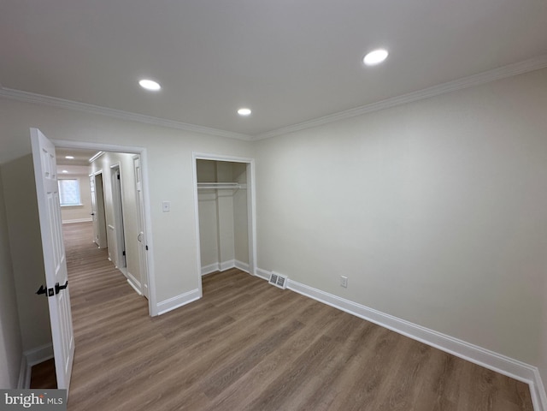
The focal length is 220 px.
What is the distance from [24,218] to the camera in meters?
2.03

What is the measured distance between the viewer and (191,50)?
1417 millimetres

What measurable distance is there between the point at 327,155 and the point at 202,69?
5.96 feet

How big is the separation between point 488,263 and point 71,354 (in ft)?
12.7

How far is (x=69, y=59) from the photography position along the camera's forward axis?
1482mm

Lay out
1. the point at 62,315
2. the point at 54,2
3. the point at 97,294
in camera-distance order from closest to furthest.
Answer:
the point at 54,2 < the point at 62,315 < the point at 97,294

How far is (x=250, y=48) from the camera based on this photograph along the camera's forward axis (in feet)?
4.66

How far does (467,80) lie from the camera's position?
1898 millimetres

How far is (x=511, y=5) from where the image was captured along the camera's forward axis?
1119 millimetres

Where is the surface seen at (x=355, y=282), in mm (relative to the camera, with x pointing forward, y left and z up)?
(2811, -1039, -973)

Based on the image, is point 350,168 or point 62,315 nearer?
point 62,315

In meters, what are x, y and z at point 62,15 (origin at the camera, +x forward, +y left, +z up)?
(1.10, 1.05, 0.95)

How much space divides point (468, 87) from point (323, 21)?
1.61 m

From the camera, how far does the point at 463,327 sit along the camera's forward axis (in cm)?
209

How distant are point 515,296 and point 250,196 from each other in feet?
11.1

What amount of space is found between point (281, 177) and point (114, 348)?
9.54ft

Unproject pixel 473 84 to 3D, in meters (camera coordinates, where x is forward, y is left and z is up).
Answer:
(1.90, -1.72, 1.04)

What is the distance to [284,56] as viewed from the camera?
1521 millimetres

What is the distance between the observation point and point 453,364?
6.62 feet

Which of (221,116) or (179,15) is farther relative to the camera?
(221,116)

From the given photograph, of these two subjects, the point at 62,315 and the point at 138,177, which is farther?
the point at 138,177

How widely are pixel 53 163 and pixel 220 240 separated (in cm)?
278

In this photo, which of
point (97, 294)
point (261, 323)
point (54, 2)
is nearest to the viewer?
point (54, 2)
